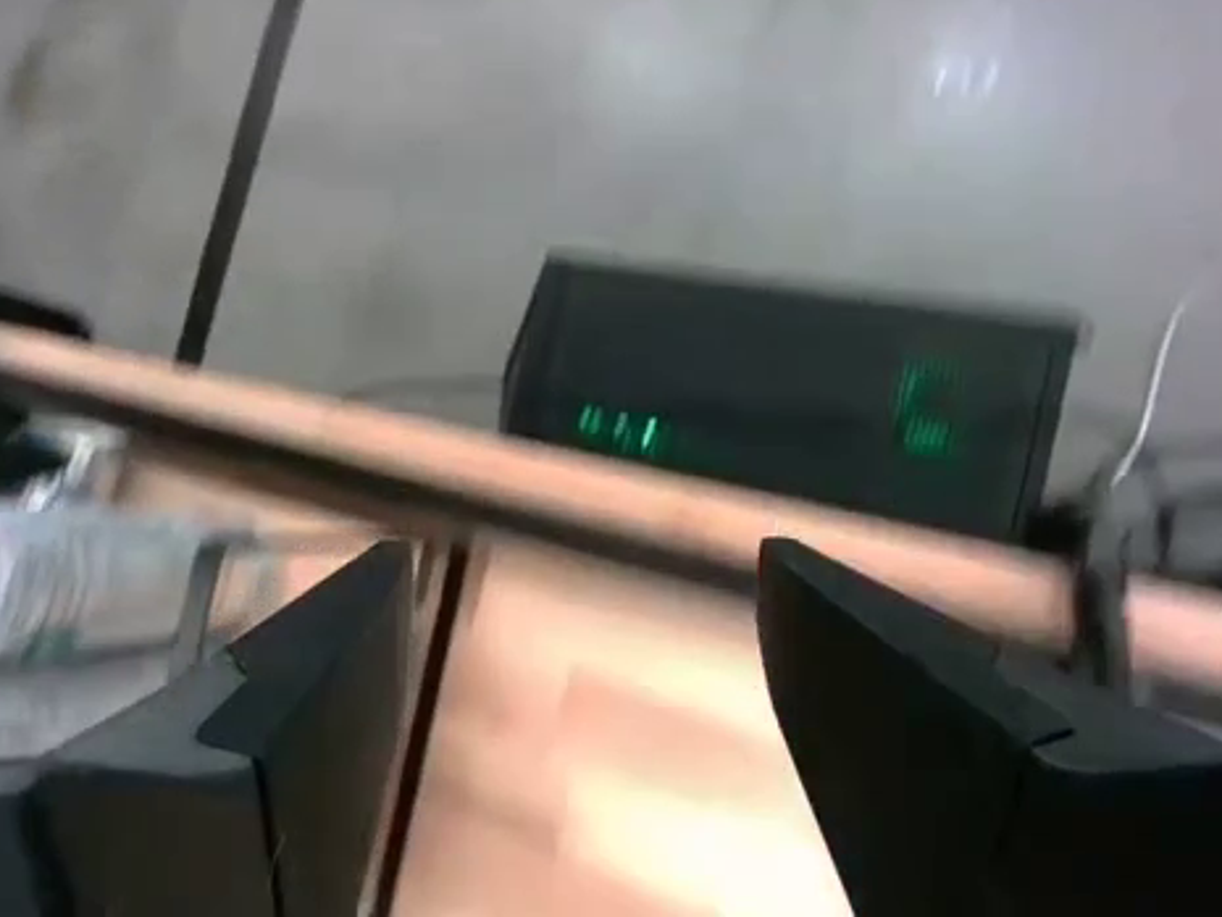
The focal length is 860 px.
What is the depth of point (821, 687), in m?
0.088
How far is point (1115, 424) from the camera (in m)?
1.020
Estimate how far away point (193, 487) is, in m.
0.467
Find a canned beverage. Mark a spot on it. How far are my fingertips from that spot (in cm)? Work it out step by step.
Where the fingertips would meet: at (600, 590), depth ≈ 10.9 cm
Canned beverage: at (27, 587), depth ≈ 29.9 cm
Forward = object depth − fingertip depth = 29.9 − 10.9 = 19.0 cm
Right of the fingertips ≈ -18.3 cm
Down from the fingertips ≈ 3.2 cm
Distance = √(forward² + right² + down²) = √(19.0² + (-18.3)² + 3.2²) = 26.6 cm
